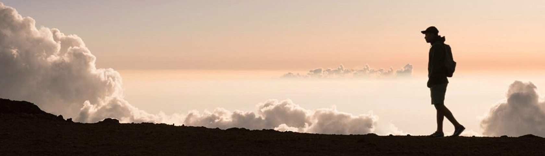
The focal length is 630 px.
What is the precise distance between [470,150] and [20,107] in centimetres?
1101

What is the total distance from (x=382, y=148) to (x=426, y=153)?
30.8 inches

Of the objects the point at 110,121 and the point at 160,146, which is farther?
the point at 110,121

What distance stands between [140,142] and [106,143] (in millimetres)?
579

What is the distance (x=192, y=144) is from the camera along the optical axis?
35.6ft

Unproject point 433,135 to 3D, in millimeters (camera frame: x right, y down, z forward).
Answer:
(3129, 1112, 12242)

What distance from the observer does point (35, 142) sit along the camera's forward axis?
11.0m

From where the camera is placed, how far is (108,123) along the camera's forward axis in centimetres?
1376

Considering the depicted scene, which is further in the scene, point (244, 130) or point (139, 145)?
point (244, 130)

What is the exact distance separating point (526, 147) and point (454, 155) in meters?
1.70

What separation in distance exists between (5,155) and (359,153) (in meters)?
5.58

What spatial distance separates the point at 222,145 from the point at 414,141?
11.4ft

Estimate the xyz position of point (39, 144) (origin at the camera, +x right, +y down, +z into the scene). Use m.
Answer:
(-4.02, 1.14, 10.85)

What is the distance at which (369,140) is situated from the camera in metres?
11.3

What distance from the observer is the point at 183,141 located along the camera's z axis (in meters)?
11.1

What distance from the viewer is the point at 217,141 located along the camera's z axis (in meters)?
11.1

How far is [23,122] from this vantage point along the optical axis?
520 inches

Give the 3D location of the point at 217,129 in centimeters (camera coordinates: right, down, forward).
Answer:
(-113, 104, 1287)

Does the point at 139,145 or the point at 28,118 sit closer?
the point at 139,145

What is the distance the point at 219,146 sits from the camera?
1070 cm

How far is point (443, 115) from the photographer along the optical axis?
40.5 feet
